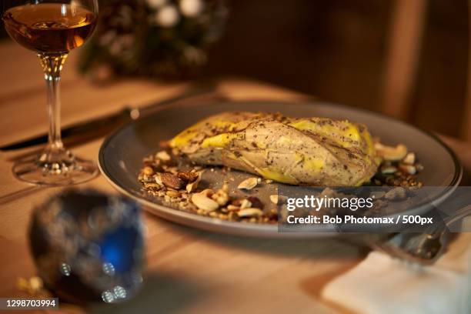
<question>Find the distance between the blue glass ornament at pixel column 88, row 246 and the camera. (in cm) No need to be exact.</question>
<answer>approximately 53cm</answer>
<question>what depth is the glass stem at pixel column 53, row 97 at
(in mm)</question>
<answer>approximately 704mm</answer>
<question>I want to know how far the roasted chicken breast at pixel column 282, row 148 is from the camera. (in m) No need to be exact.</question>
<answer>approximately 0.66m</answer>
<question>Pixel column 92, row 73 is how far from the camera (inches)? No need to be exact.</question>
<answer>approximately 37in</answer>
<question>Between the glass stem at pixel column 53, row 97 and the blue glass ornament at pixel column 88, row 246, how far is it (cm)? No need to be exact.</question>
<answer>approximately 20cm</answer>
